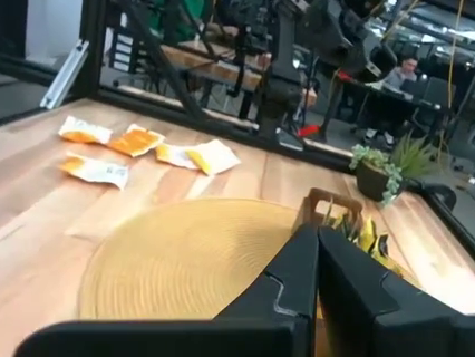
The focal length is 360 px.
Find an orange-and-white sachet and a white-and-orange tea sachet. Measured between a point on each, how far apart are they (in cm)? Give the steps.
Orange-and-white sachet: at (139, 140), depth ≈ 57.0 cm
White-and-orange tea sachet: at (93, 170), depth ≈ 46.0 cm
Gap in the image plane ≈ 5.4 cm
Depth gap = 57.0 − 46.0 = 11.0 cm
Straight-line distance = √(gap in the image plane² + depth gap²) = √(5.4² + 11.0²) = 12.3 cm
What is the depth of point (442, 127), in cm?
389.7
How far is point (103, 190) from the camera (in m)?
0.428
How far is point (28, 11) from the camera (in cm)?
307.9
